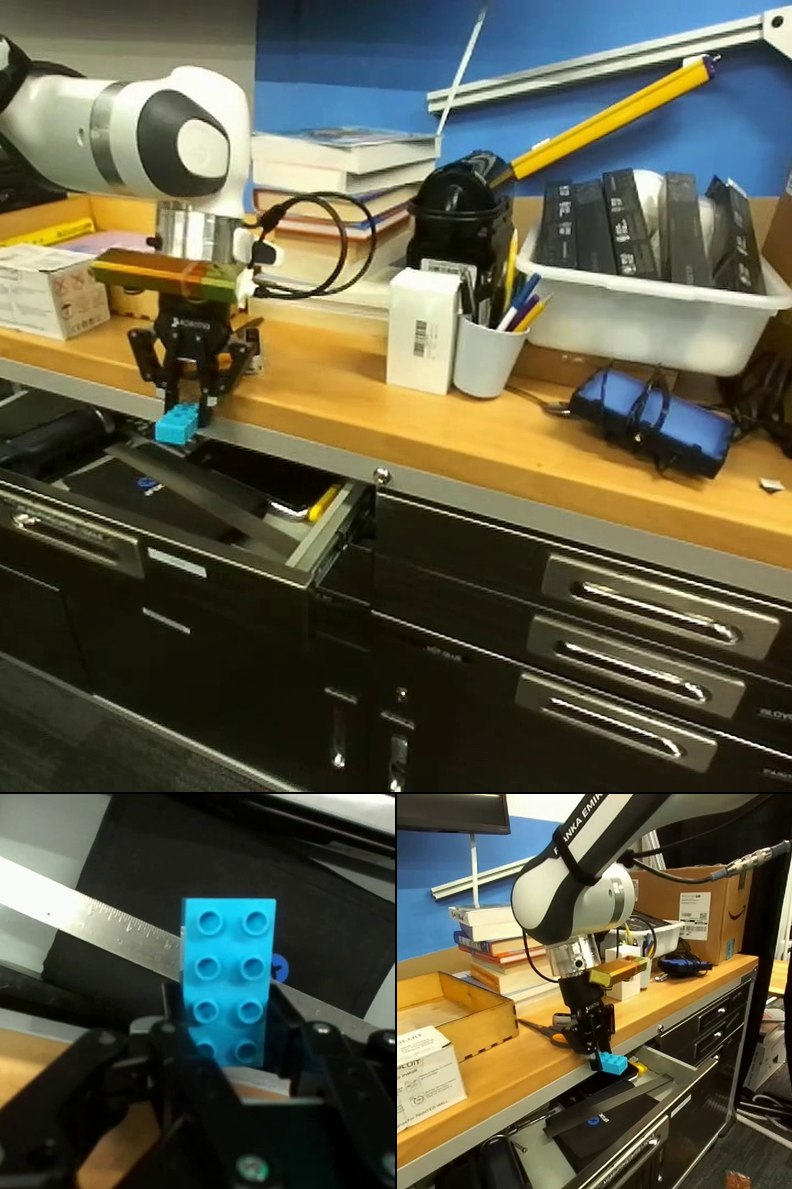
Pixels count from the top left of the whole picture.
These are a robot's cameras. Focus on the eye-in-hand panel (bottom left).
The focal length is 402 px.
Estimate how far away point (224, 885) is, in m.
0.266
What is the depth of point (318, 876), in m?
0.271
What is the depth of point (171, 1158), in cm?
7.9
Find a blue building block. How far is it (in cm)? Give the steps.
Location: (229, 975)
Opposite edges: (224, 1066), (229, 898)
Span in the image = sqrt((229 - 224)**2 + (1066 - 898)**2) = 168 px
Physical span ~ 6.4 cm
Distance = focal length * physical span / span in the image = 402 * 6.4 / 168 = 15.3 cm
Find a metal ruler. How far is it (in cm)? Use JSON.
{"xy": [62, 906], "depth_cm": 24.3}
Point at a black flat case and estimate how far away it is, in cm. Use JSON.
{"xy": [138, 865], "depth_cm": 26.3}
